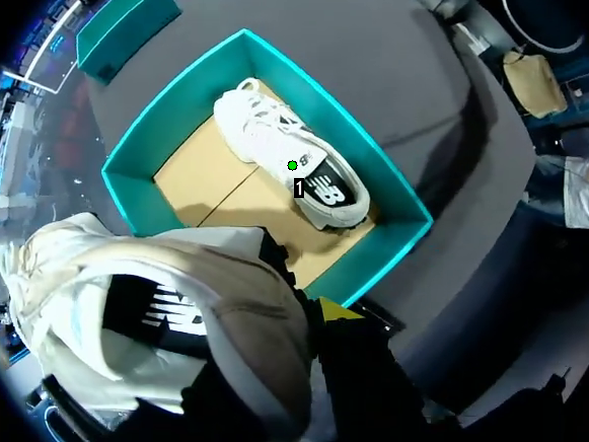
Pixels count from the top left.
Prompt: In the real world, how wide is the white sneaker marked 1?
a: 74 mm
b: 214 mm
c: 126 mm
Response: a

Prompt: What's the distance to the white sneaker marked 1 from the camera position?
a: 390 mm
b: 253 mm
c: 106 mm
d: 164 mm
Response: b

